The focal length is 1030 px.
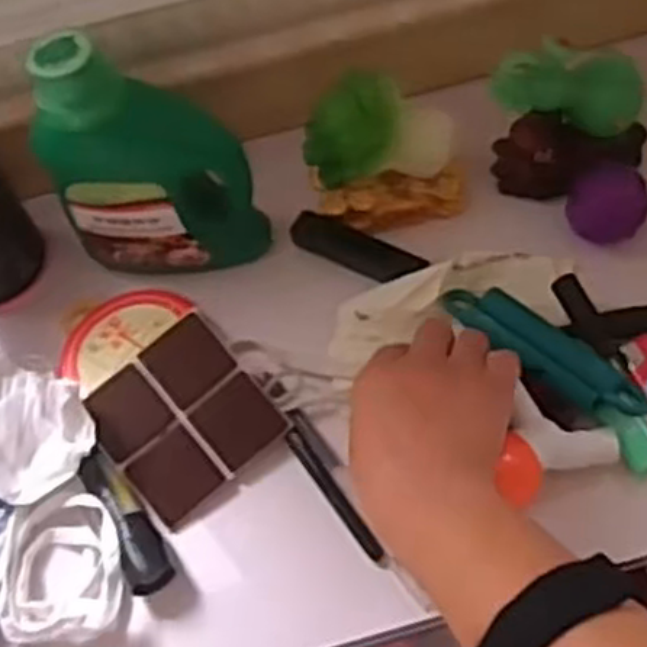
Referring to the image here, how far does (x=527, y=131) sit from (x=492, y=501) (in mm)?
254

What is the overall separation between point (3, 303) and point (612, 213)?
37.6cm

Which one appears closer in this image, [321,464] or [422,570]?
[422,570]

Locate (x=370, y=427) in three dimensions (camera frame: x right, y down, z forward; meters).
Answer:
(0.022, 0.049, 0.485)

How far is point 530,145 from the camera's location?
598 mm

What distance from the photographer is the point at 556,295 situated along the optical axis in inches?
22.16

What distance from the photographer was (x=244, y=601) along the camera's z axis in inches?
21.25

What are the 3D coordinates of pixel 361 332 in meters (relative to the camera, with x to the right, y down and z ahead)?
(0.022, 0.005, 0.581)

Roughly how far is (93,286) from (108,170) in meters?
0.11

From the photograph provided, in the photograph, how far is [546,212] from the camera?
2.013ft

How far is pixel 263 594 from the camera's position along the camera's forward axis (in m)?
0.54

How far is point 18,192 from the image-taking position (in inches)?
25.39

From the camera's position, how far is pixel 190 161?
0.57 m

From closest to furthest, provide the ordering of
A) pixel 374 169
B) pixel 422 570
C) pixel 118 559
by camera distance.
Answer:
1. pixel 422 570
2. pixel 118 559
3. pixel 374 169

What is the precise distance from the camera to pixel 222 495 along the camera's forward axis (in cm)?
56.2

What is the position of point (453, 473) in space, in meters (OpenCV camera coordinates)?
(0.056, 0.065, 0.447)

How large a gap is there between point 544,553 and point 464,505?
3.8cm

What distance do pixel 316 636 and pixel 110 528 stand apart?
0.393 ft

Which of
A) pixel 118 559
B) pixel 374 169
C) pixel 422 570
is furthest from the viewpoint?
pixel 374 169

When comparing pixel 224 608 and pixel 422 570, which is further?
pixel 224 608

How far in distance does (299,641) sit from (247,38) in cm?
33.7

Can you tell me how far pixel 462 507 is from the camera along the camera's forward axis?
0.43 meters

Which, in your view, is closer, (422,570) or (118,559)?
(422,570)
